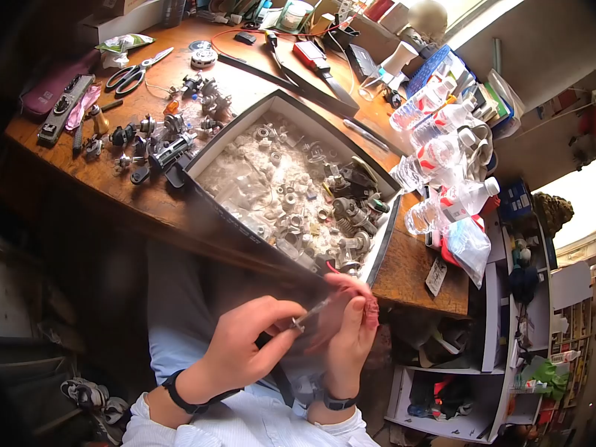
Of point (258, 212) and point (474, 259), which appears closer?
point (258, 212)

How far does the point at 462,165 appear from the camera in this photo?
57.3 cm

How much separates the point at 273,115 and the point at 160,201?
0.259 metres

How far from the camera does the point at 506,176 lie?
793 mm

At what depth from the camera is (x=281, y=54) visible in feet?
1.655

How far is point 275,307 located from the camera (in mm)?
209

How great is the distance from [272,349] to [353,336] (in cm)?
8.6

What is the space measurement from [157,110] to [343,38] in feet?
1.990

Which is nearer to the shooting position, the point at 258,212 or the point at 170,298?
the point at 258,212

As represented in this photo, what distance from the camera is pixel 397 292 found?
0.411 meters

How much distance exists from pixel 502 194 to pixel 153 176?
1405mm

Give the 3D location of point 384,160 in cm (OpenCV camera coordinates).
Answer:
(20.9, -15.6, 51.9)

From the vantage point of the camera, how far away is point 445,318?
1.094 metres

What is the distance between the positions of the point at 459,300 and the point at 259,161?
619 millimetres

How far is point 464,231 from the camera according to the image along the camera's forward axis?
0.461m

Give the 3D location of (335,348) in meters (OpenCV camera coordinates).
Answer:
(0.039, 0.136, 0.221)

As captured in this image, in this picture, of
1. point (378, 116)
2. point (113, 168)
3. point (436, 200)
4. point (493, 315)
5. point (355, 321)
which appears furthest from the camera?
point (493, 315)

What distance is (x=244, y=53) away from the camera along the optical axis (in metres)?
0.451

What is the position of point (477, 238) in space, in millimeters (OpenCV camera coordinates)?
(482, 40, 482)

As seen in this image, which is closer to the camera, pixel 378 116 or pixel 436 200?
pixel 436 200

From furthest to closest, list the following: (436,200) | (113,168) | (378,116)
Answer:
(378,116) → (436,200) → (113,168)

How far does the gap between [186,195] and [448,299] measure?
2.046 ft

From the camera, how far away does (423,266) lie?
0.464 meters
